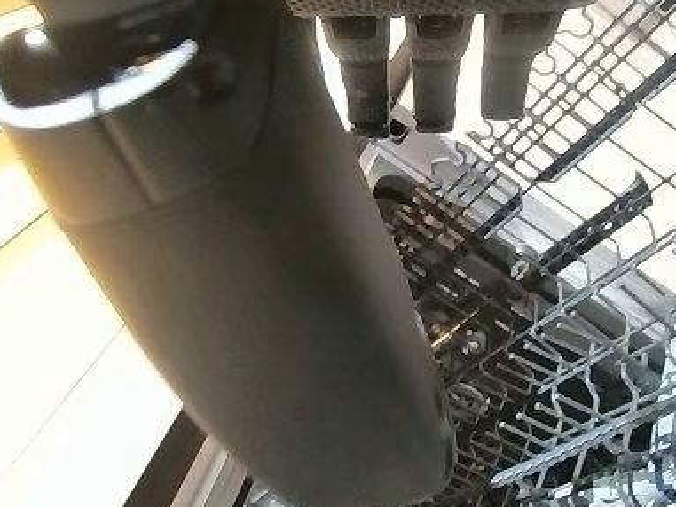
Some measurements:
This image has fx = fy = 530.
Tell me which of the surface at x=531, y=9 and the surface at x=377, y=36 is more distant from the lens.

surface at x=377, y=36

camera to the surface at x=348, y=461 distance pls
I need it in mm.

84

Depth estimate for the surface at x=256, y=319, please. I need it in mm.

66

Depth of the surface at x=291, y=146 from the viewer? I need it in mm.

59

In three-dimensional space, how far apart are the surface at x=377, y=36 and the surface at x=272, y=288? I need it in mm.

85

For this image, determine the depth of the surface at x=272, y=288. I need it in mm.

64

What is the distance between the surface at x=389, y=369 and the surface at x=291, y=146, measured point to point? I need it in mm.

37

